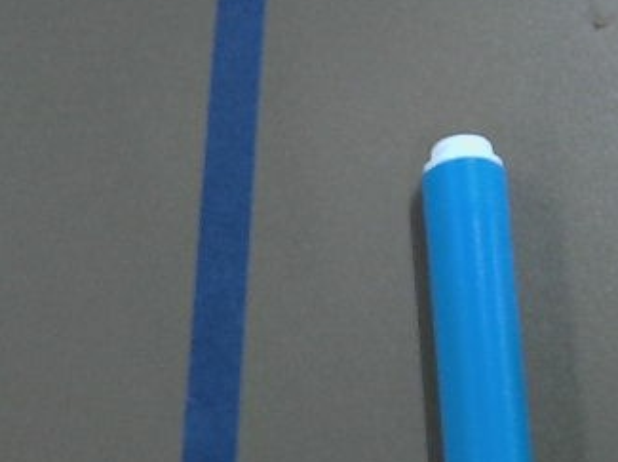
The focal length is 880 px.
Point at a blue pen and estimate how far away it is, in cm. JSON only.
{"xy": [480, 352], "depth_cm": 15.4}
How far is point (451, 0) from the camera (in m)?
0.184
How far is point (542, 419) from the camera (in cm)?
16.5
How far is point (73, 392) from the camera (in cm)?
16.5
